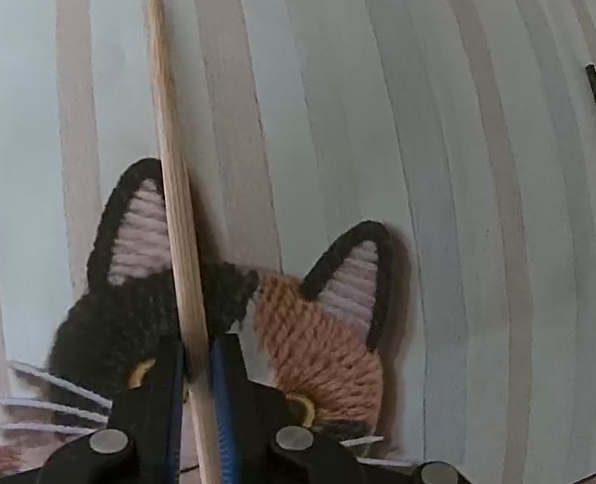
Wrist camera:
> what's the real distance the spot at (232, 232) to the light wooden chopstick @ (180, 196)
2.0 cm.
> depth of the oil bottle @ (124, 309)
The camera can't see the oil bottle from here.
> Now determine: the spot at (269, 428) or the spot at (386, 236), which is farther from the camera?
The spot at (386, 236).
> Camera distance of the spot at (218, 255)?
14.1 cm.
